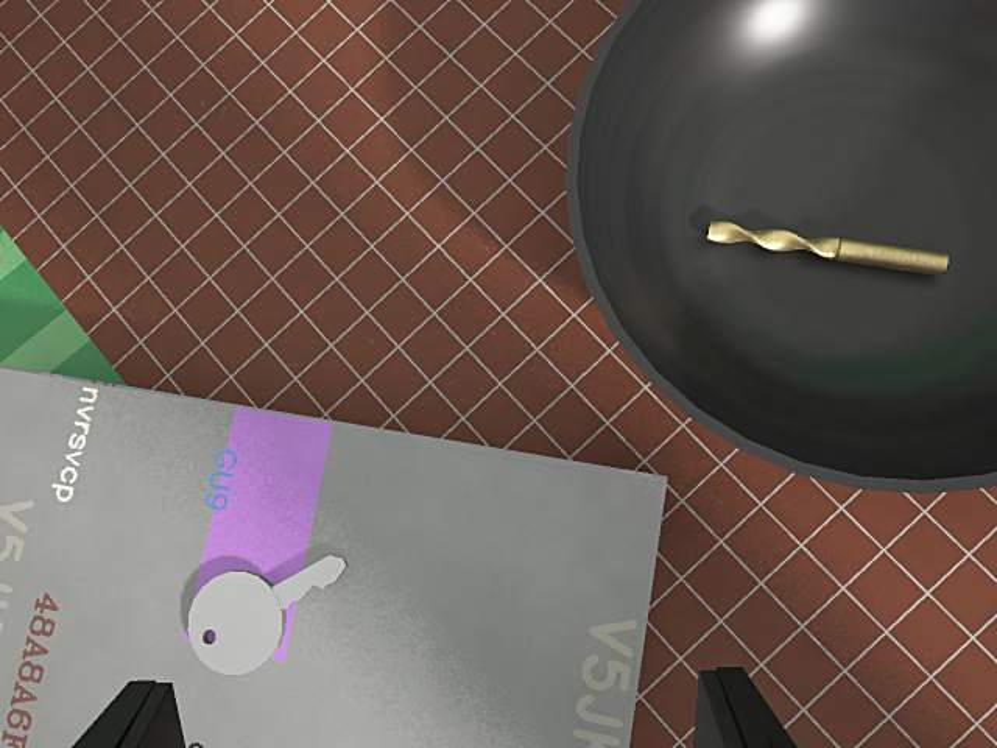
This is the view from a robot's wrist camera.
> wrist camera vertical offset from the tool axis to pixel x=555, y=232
up by 3.6 centimeters
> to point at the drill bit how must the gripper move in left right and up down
right by 10.4 centimeters, then up by 3.6 centimeters
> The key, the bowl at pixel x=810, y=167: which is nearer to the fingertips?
the key
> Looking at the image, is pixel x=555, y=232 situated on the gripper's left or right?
right
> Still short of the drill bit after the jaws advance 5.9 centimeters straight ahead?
yes
